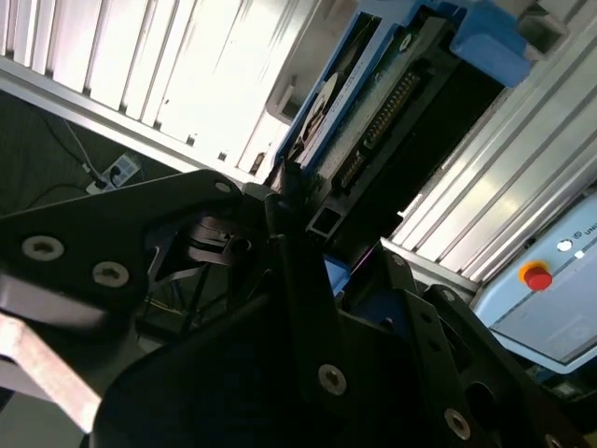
**Question:** What depth does the camera see the spot at pixel (x=358, y=405) at?
A. 11.2 cm B. 3.5 cm C. 6.3 cm
**Answer:** C

**Question:** Does the gap between the lens and the disk located at (x=373, y=104) exceed 6 cm?
A. Yes B. No
**Answer:** A

**Question:** Find the depth of the spot at pixel (x=345, y=291).
A. 12.7 cm B. 25.0 cm C. 6.5 cm
**Answer:** A

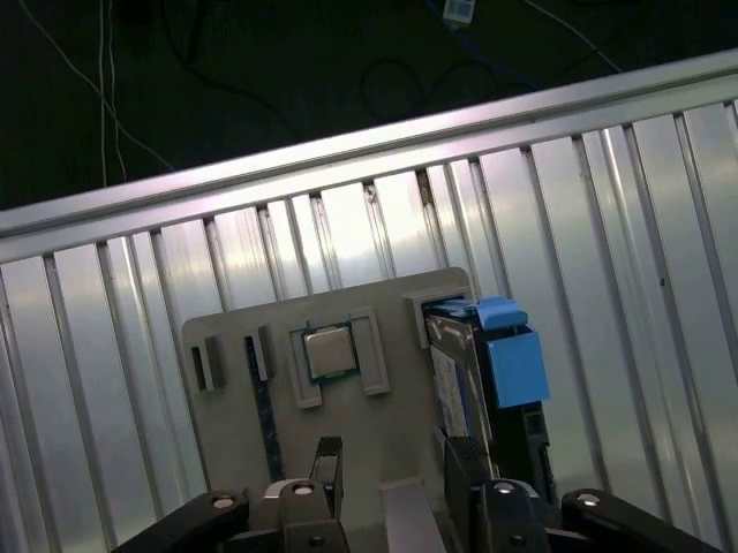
**Question:** What depth does the camera see the disk located at (x=461, y=369) at?
A. 2.4 cm B. 5.0 cm C. 20.8 cm D. 10.2 cm
**Answer:** C

**Question:** Does the gap between the lens and the spot at pixel (x=504, y=446) exceed 8 cm?
A. No B. Yes
**Answer:** B

**Question:** Find the depth of the chip located at (x=329, y=351).
A. 15.3 cm B. 65.4 cm C. 31.6 cm
**Answer:** C

